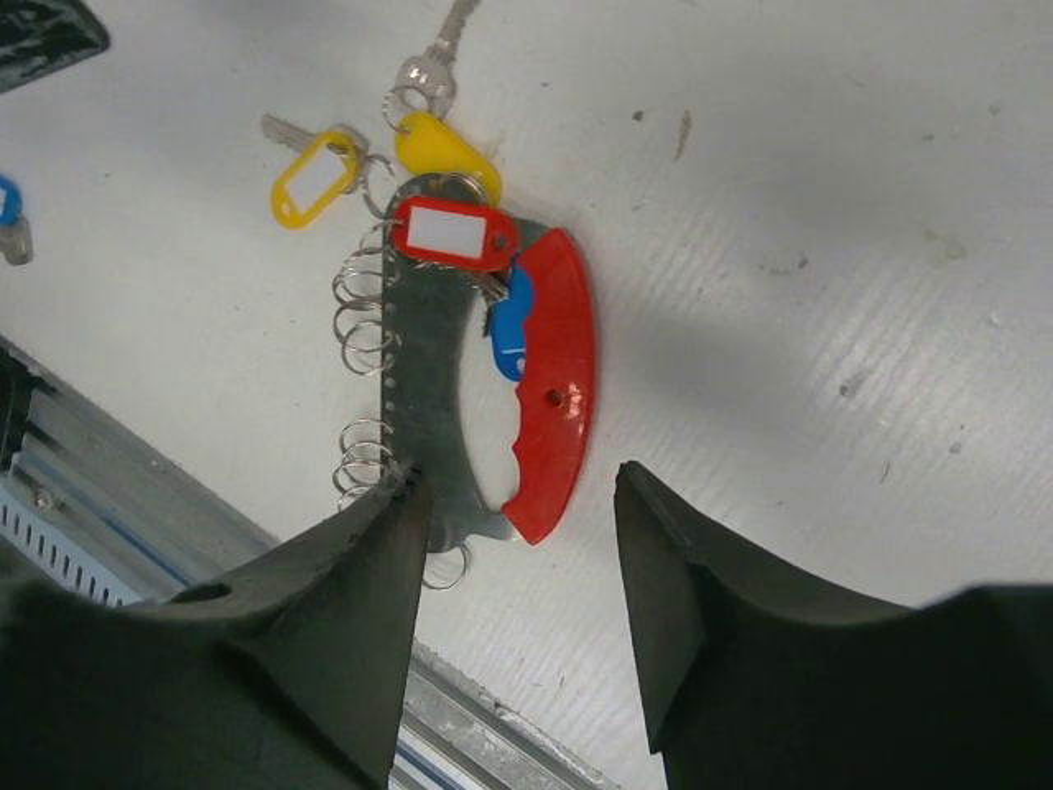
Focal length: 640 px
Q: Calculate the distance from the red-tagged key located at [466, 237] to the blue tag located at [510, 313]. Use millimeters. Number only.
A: 31
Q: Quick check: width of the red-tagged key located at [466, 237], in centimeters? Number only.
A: 2
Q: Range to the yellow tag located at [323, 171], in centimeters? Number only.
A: 26
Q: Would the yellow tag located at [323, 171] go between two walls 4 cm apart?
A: Yes
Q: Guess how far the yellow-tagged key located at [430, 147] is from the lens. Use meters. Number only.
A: 0.24
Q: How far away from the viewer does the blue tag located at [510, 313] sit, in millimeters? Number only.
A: 236
